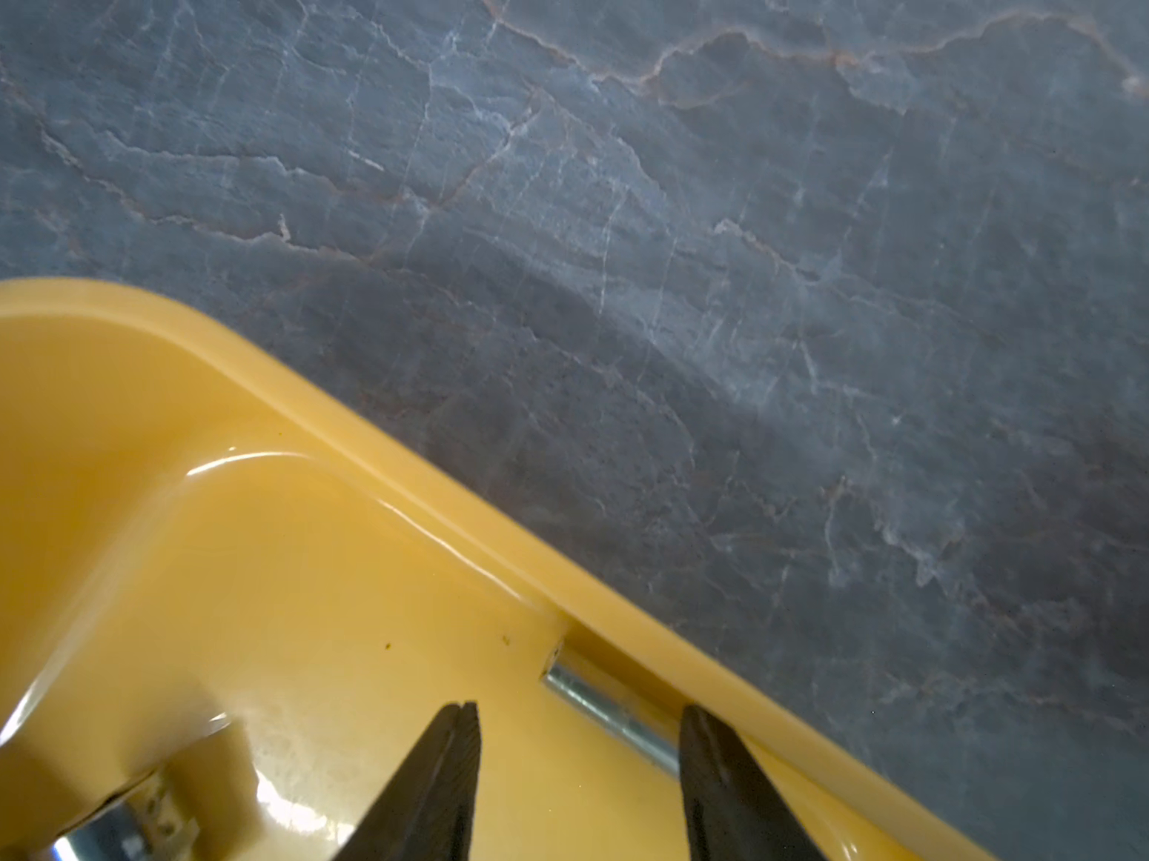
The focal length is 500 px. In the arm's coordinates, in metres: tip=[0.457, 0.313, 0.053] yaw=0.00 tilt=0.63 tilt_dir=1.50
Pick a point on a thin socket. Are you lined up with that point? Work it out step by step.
Thin socket: at (605, 712)
Spot straight below the gripper: (574, 679)
Error right in the picture ≈ 0.008 m
Error up in the picture ≈ -0.007 m
Picture right, in the arm's axes = (cos(yaw), sin(yaw)) = (cos(0.00), sin(0.00)) = (1.000, 0.000)
Picture up, in the arm's axes = (-sin(yaw), cos(yaw)) = (0.000, 1.000)
Move = error right * picture right + error up * picture up = 0.008 * (1.000, 0.000) + (-0.007) * (0.000, 1.000) = (0.008, -0.007) m
Target = tip + move = (0.457, 0.313) + (0.008, -0.007) = (0.465, 0.306) m
Distance to move = sqrt(0.008^2 + (-0.007)^2) = 0.011 m
Lined up (within 0.02 m)? 0.011 < 0.02, so yes
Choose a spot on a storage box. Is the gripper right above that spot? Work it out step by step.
Storage box: at (112, 539)
Spot straight below the gripper: (574, 679)
Error right in the picture ≈ -0.117 m
Error up in the picture ≈ 0.032 m
Picture right, in the arm's axes = (cos(yaw), sin(yaw)) = (cos(0.00), sin(0.00)) = (1.000, 0.000)
Picture up, in the arm's axes = (-sin(yaw), cos(yaw)) = (0.000, 1.000)
Move = error right * picture right + error up * picture up = -0.117 * (1.000, 0.000) + 0.032 * (0.000, 1.000) = (-0.117, 0.032) m
Target = tip + move = (0.457, 0.313) + (-0.117, 0.032) = (0.340, 0.345) m
Distance to move = sqrt((-0.117)^2 + 0.032^2) = 0.121 m
Lined up (within 0.02 m)? 0.121 >= 0.02, so no
